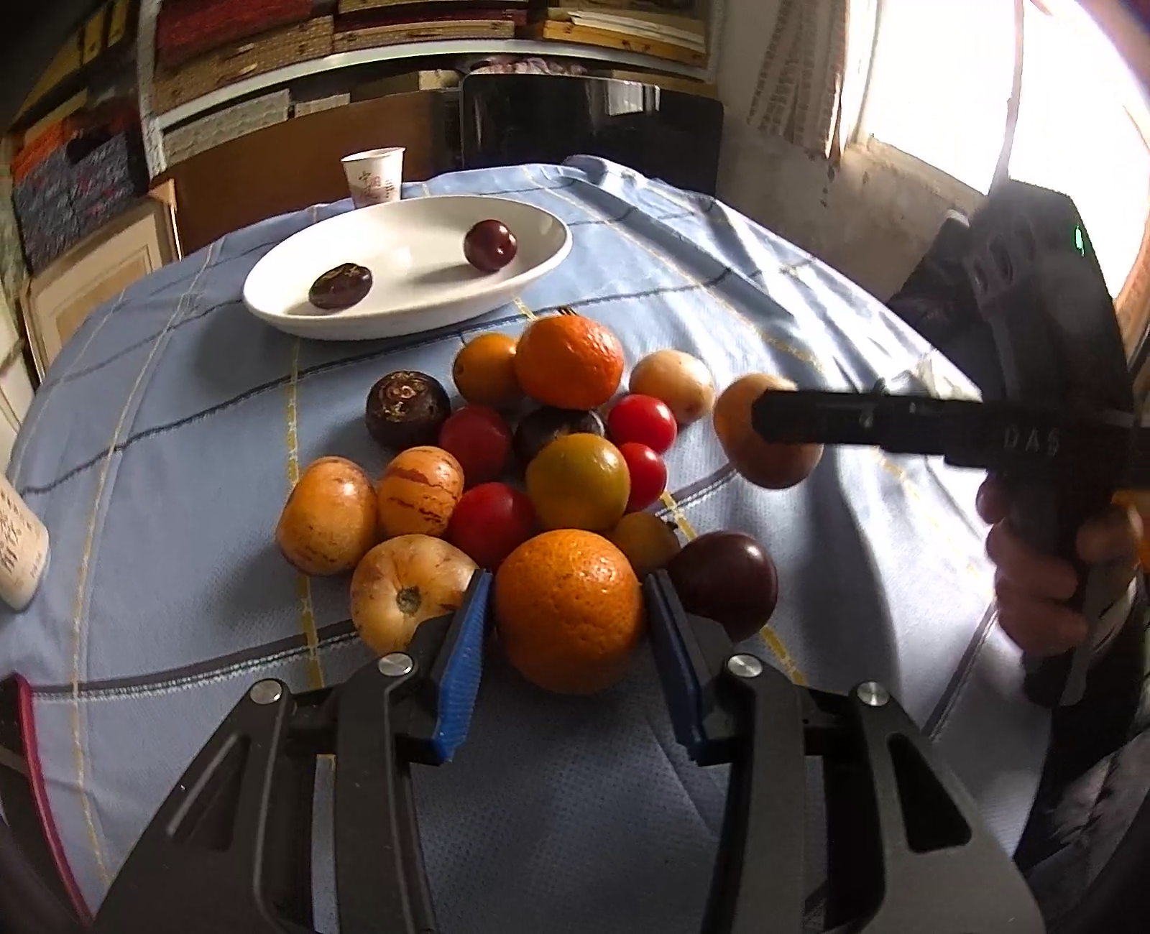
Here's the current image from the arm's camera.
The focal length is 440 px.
The true width of the orange is 3.9 cm.
The depth of the orange is 10.2 cm.
